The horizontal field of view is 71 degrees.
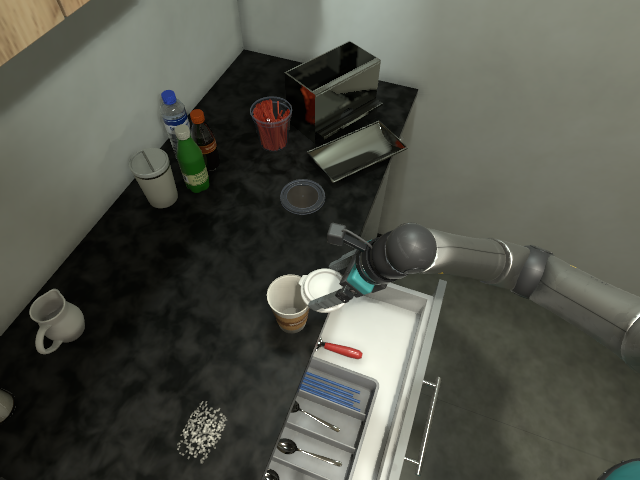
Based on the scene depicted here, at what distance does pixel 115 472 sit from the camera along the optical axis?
2.521 feet

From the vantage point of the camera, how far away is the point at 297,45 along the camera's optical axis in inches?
56.54

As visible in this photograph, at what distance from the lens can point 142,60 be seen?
106.9 cm

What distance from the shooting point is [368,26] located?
4.280 ft

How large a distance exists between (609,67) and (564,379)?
1149 millimetres

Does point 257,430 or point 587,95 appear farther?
point 587,95

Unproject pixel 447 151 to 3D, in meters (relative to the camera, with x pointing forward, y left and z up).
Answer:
(1.546, -0.435, 0.302)

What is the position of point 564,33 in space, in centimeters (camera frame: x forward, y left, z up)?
(113.6, -61.4, 51.8)

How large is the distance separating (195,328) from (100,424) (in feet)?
0.77

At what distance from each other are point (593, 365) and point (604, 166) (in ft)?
2.75

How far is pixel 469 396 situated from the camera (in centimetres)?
169.2

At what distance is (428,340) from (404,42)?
85.6 centimetres

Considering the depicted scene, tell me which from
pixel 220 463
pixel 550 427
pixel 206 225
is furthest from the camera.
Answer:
pixel 550 427

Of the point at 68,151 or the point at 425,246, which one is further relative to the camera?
the point at 68,151

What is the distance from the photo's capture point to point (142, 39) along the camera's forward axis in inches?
41.26

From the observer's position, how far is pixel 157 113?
3.877ft

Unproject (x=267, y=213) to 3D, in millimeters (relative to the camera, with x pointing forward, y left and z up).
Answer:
(1104, 128, 65)

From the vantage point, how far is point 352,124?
130.0cm

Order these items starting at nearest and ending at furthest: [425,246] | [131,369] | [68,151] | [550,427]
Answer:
[425,246] < [131,369] < [68,151] < [550,427]

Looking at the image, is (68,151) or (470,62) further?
(470,62)

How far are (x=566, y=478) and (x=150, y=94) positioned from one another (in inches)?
69.56

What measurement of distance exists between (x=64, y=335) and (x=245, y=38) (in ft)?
3.53

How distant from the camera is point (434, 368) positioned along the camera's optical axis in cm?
175.3
